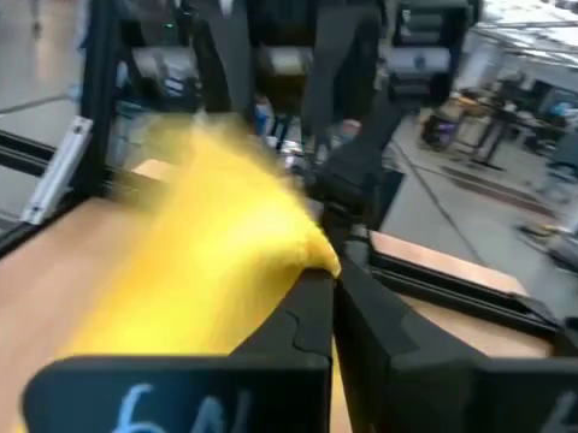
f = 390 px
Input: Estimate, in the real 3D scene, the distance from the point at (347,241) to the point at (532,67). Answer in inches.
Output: Approx. 181.6 inches
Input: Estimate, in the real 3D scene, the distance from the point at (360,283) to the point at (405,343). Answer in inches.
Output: Approx. 1.0 inches
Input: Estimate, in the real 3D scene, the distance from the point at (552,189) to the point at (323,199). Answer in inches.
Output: Approx. 180.8 inches
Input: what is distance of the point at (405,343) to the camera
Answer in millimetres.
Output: Approx. 63 millimetres
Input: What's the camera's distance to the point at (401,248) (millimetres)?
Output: Approx. 691 millimetres
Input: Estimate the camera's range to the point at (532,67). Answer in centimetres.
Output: Approx. 409.7 centimetres
